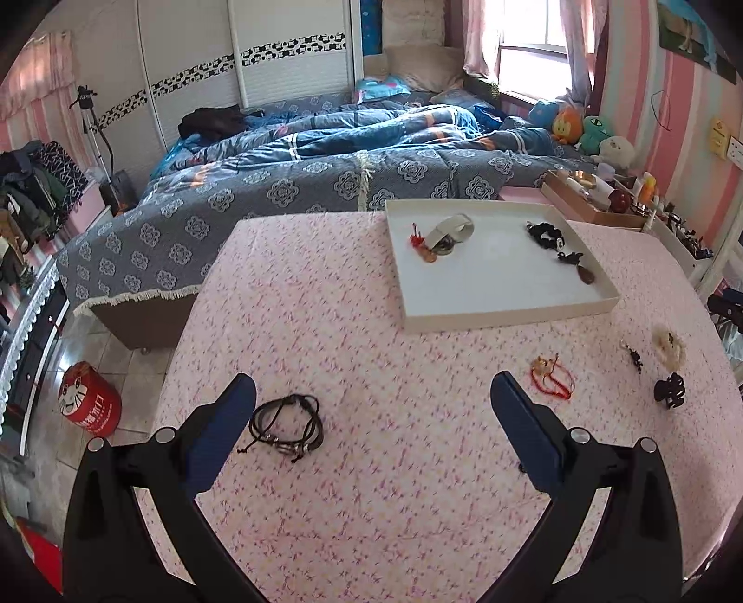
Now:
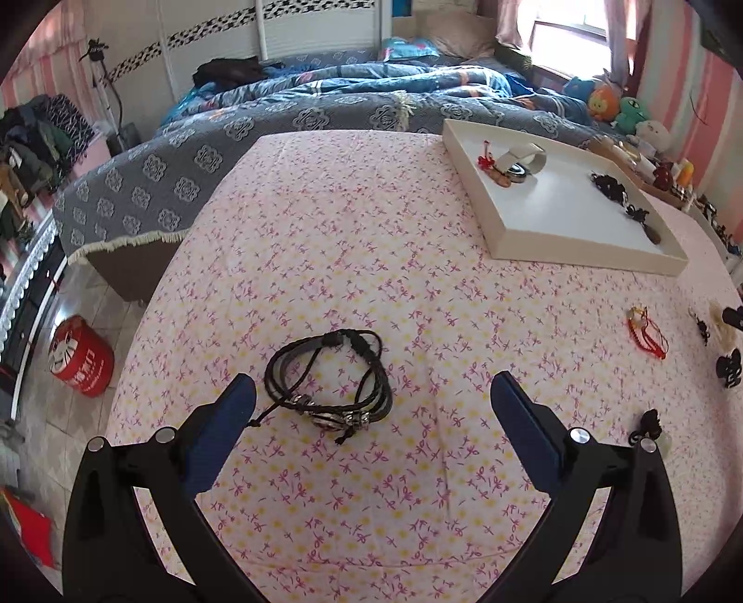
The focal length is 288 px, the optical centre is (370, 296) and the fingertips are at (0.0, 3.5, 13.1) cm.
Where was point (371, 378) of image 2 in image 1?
[311, 424]
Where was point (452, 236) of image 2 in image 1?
[375, 318]
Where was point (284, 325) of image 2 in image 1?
[260, 391]
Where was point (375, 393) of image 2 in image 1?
[313, 432]
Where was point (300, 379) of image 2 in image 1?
[270, 424]
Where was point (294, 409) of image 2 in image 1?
[267, 442]
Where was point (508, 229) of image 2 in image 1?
[409, 316]
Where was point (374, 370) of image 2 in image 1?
[313, 420]
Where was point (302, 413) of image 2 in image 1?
[271, 445]
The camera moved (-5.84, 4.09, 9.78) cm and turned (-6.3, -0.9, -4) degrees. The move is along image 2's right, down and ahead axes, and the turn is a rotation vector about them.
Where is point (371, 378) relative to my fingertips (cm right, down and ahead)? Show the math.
In image 1: (311, 424)
Lens distortion: too large to triangulate
Depth by eye ≈ 16.3 cm
Right of the camera ≈ 0.0 cm
Down from the camera ≈ 4.8 cm
From the fingertips = (right, down, depth) − fingertips = (0.0, 4.8, 16.3) − (0.0, 3.5, 13.1) = (0.0, 1.3, 3.2) cm
Would the fingertips close on that exact spot? no
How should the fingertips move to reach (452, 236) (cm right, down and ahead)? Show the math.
In image 1: (375, 318)
Lens distortion: small
With the camera's turn undone = (375, 318) rotated by (6.3, 0.9, 4) degrees = (379, 287)
Shift in x = 379 − 452 = -73 px
Pixels from centre = 379 − 370 = 9 px
Depth = (focal length × move right − pixels from centre × move ahead) ÷ shift = (288 × (-5.84) − 9 × 9.78) ÷ (-73) = (-1681.92 − 88.02) ÷ (-73) = -1769.94 ÷ (-73) = 24.2 cm
Right of the camera ≈ 7.1 cm
Down from the camera ≈ -5.3 cm
From the fingertips = (right, down, depth) − fingertips = (7.1, -5.3, 24.2) − (0.0, 3.5, 13.1) = (7.1, -8.8, 11.1) cm
Would the fingertips close on that exact spot? no
